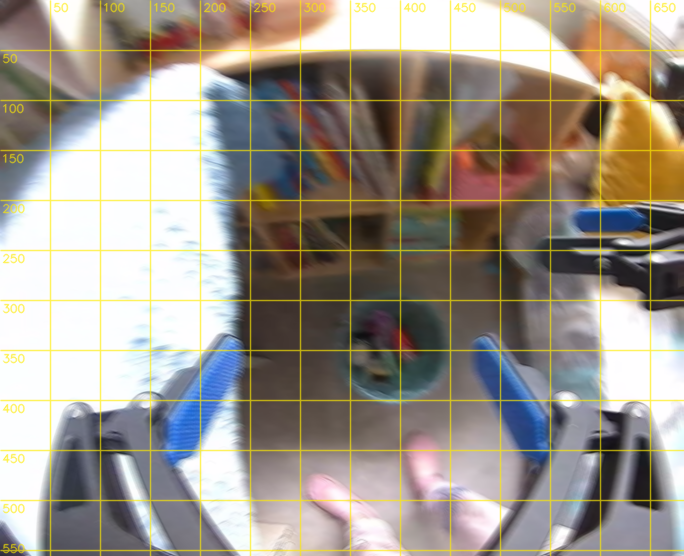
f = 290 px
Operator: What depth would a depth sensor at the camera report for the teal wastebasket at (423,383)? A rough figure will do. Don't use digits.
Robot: sixty-two centimetres
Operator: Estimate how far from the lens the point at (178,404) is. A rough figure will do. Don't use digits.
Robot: seven centimetres
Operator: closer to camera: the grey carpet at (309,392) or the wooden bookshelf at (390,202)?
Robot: the wooden bookshelf
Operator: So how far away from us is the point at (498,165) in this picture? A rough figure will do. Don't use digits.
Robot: fifty-one centimetres
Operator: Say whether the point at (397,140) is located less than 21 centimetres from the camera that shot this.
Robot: nope
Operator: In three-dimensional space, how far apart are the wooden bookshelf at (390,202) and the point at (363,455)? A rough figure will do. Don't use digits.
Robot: seventy-six centimetres
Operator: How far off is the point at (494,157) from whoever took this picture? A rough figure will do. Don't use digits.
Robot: fifty-one centimetres
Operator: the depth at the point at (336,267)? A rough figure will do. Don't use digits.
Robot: ninety-nine centimetres
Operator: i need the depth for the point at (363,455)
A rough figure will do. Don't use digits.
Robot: eighty-two centimetres
